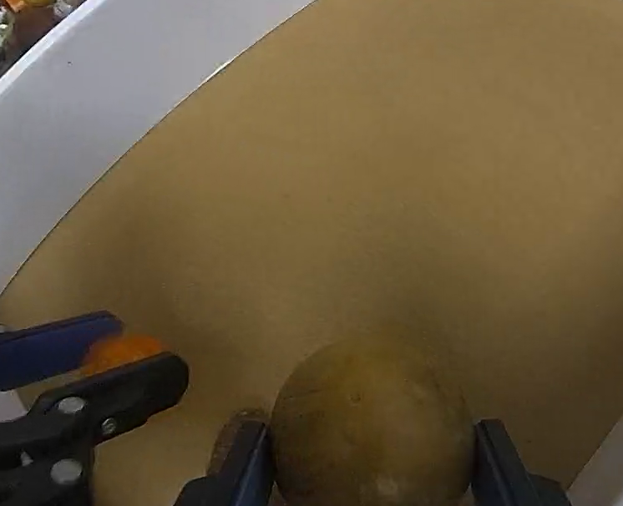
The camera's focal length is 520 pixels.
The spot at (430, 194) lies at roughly 237 millimeters from the camera.
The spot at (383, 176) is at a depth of 247 millimeters.
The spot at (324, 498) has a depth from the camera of 94 millimeters.
